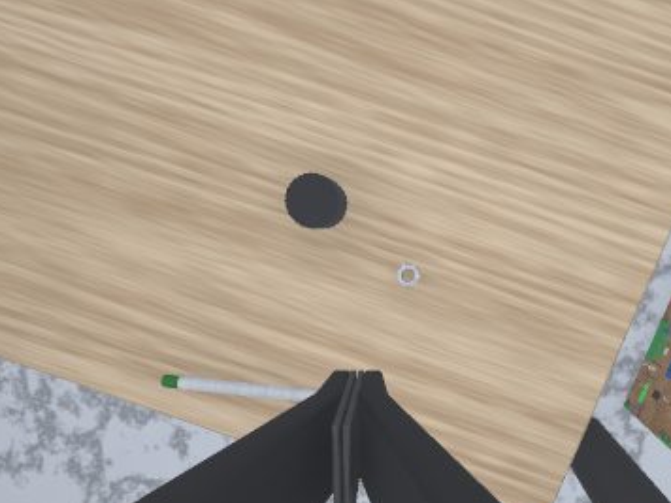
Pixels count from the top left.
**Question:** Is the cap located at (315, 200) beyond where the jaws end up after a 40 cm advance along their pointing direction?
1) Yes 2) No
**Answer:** 2)

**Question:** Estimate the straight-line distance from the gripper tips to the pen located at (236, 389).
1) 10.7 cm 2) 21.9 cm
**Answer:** 2)

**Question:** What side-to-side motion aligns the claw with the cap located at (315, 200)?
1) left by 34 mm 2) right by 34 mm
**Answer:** 1)

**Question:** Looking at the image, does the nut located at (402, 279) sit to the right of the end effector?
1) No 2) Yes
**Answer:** 2)

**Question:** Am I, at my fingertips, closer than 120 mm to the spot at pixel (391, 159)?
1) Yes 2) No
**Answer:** 2)

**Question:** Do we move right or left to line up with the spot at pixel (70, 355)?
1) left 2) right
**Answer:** 1)

